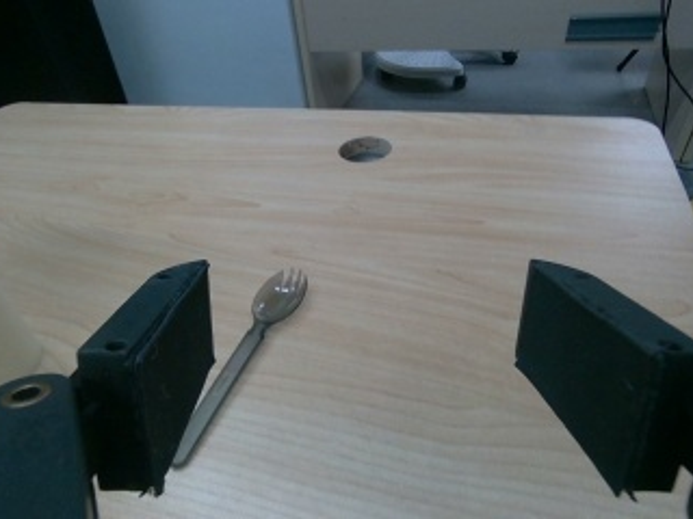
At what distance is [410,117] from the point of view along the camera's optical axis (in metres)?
0.481

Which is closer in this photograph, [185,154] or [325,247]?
[325,247]

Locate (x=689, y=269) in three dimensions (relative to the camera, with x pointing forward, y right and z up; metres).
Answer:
(0.292, 0.207, -0.006)

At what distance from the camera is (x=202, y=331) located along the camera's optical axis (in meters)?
0.088

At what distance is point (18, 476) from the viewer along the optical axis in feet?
0.155

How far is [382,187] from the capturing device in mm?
390

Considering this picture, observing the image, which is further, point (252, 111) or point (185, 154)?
point (252, 111)

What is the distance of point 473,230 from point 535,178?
86 millimetres

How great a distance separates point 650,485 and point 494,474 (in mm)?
154

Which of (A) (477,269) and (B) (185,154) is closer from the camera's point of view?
(A) (477,269)

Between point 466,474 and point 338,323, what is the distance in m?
0.108

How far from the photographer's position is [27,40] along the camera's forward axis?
1364mm

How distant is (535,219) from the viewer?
341 millimetres

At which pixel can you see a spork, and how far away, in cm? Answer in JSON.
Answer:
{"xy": [247, 347], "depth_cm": 26.6}

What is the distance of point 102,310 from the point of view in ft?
1.014

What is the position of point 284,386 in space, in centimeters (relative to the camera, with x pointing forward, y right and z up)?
(25.3, -3.4, -6.8)

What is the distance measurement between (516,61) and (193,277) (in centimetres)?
231.6

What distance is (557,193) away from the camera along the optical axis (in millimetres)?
361
